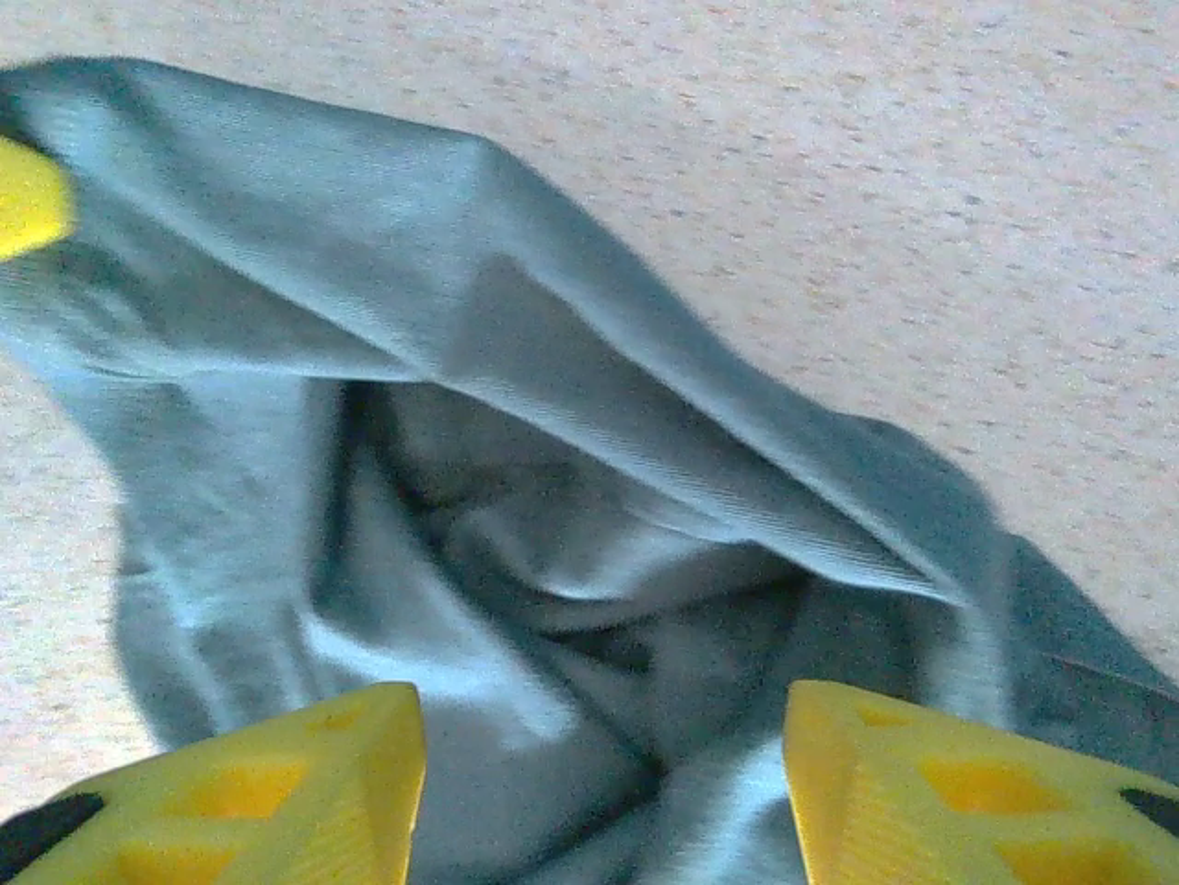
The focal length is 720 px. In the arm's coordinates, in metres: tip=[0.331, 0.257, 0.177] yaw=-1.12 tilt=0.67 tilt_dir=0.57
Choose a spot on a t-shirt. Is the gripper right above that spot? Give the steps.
T-shirt: pixel (608, 554)
Where the gripper would land: (637, 661)
Gap right in the picture ≈ -0.006 m
Gap up in the picture ≈ 0.026 m
Picture right, in the arm's axes = (cos(yaw), sin(yaw)) = (cos(-1.12), sin(-1.12)) = (0.436, -0.900)
Picture up, in the arm's axes = (-sin(yaw), cos(yaw)) = (0.900, 0.436)
Move = gap right × picture right + gap up × picture up = -0.006 × (0.436, -0.900) + 0.026 × (0.900, 0.436) = (0.021, 0.017) m
Target = tip + move = (0.331, 0.257) + (0.021, 0.017) = (0.352, 0.274) m
Length of the move = √(0.021² + 0.017²) = 0.027 m
Lined up (within 0.02 m)? 0.027 ≥ 0.02, so no
